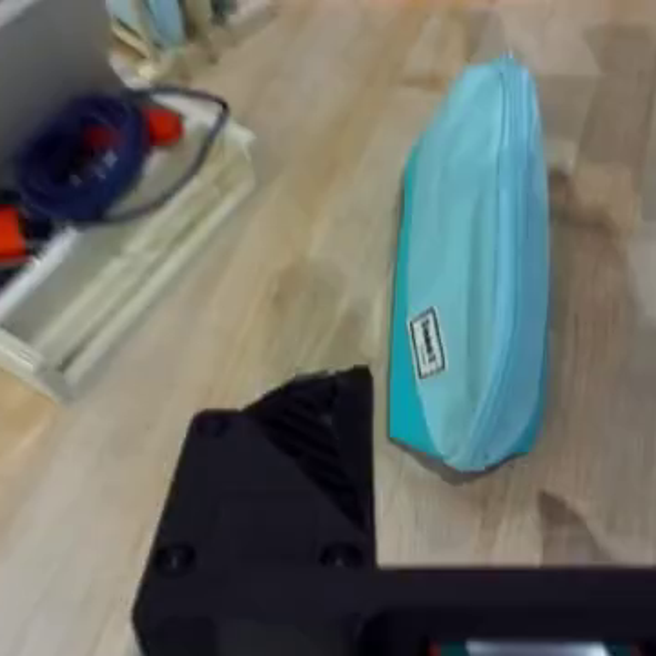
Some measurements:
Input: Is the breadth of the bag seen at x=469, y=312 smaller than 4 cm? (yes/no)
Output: No
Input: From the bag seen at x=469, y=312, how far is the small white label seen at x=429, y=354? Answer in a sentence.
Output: Taking depth into account, the bag seen at x=469, y=312 and the small white label seen at x=429, y=354 are 3.2 cm apart.
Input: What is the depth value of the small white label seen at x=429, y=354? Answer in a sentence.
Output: In this image, the depth of the small white label seen at x=429, y=354 is roughly 32.1 cm.
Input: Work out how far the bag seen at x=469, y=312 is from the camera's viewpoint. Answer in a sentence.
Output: Relative to the camera, the bag seen at x=469, y=312 sits at a depth of 30.3 cm.
